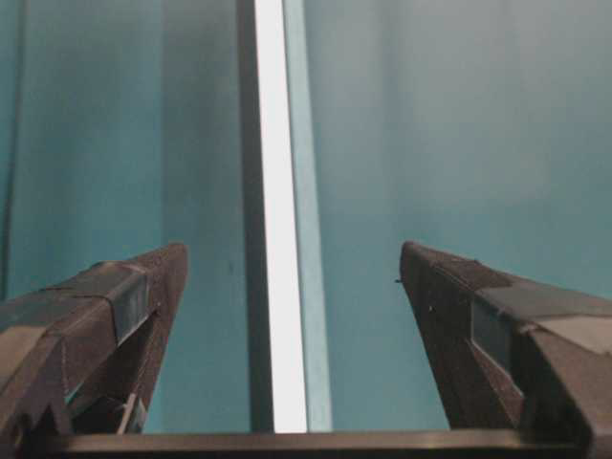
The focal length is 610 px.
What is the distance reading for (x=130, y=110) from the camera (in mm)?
413

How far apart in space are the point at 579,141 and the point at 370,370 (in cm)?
20.4

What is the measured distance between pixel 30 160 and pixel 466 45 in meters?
0.31

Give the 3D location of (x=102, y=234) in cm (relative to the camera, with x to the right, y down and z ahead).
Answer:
(-12.0, 0.6, 37.9)

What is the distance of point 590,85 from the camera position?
16.18 inches

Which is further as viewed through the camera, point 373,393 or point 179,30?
point 179,30

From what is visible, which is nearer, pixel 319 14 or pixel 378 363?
pixel 378 363

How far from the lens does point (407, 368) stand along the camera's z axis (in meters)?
0.35

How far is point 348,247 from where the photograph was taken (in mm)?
373

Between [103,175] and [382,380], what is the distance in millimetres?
219

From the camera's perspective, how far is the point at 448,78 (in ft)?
1.36

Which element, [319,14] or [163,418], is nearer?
[163,418]

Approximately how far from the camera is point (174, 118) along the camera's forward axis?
1.343ft

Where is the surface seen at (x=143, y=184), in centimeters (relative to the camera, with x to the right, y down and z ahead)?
(-9.8, -2.7, 39.5)

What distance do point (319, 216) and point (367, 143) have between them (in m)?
0.06

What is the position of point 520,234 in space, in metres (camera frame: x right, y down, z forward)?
(0.138, 0.006, 0.371)

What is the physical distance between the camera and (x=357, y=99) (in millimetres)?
412

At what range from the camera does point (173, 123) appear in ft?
1.34

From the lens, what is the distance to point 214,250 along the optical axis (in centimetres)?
37.5

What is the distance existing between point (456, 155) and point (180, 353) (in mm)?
213

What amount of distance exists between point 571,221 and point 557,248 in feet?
0.07
